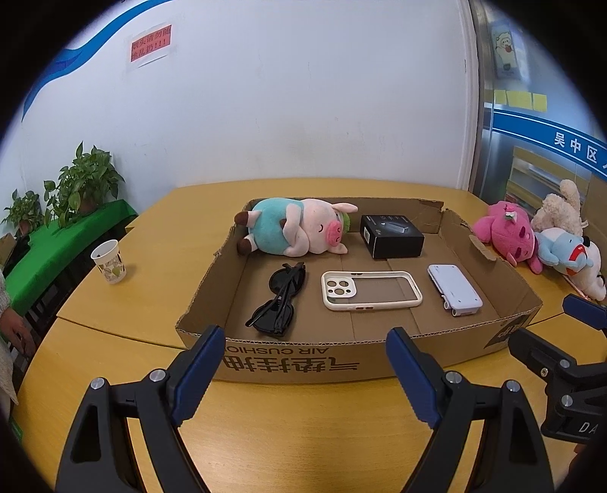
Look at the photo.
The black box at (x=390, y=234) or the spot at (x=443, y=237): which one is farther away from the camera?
The spot at (x=443, y=237)
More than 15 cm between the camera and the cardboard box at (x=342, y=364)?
Yes
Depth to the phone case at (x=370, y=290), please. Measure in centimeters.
34.6 cm
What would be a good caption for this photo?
Robot grippers in front of a shallow carton of assorted items on a wooden table.
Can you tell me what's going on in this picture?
Dark robot grippers reach in over a yellowish wooden table holding an open carton with a stuffed pig, sunglasses, a phone case and other small things, with more soft toys to the right and potted plants to the left.
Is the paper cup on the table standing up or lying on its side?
The paper cup is standing upright.
